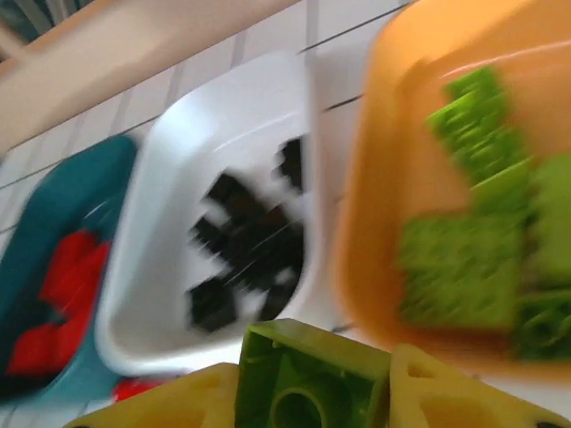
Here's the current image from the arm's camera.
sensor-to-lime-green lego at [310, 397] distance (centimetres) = 8
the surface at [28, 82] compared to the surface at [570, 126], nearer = surface at [570, 126]
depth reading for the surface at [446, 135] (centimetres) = 25
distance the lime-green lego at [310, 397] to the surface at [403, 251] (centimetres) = 17
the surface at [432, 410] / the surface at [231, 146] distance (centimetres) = 36
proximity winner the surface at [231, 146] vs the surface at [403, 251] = surface at [403, 251]
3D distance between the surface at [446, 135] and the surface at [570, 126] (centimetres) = 7
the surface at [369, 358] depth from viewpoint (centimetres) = 8
